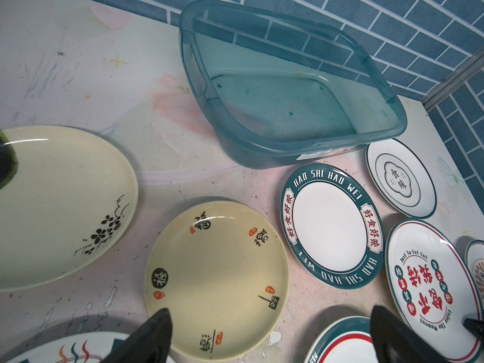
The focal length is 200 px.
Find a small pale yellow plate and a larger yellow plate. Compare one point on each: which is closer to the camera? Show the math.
Small pale yellow plate: at (217, 276), depth ≈ 22.7 cm
Larger yellow plate: at (56, 204), depth ≈ 19.9 cm
Comparison: 19.9 < 22.7
Closer: larger yellow plate
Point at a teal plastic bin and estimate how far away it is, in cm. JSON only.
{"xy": [207, 94], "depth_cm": 21.6}
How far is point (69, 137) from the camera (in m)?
0.22
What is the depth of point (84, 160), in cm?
22.2
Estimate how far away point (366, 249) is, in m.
0.32
